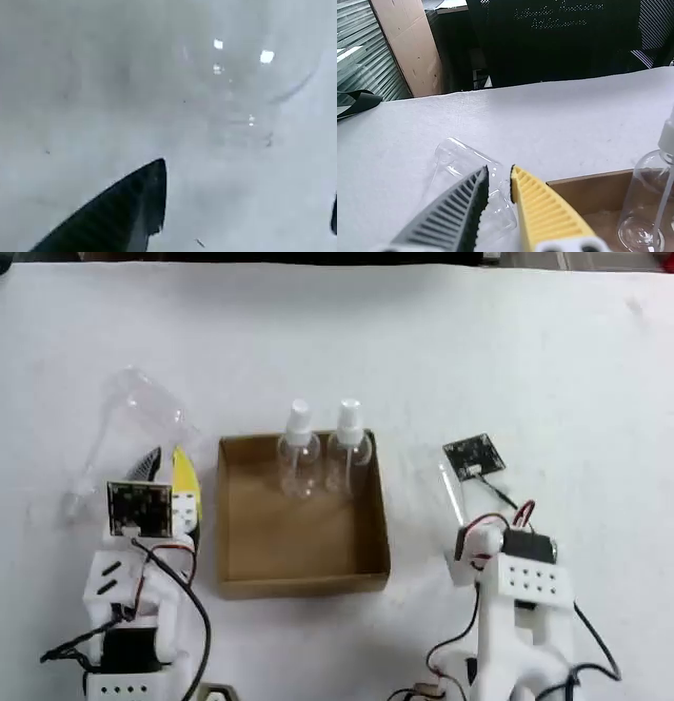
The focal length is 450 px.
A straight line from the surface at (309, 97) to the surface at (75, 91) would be 76 mm long.
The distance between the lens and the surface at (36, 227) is 154 mm.
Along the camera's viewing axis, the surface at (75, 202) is 152 mm out.
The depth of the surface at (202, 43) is 143 mm.
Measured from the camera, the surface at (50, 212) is 153 mm away.
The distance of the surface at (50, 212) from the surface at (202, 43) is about 75 mm.
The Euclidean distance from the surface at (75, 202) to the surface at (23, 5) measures 64 mm.
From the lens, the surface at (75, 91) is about 146 mm away.
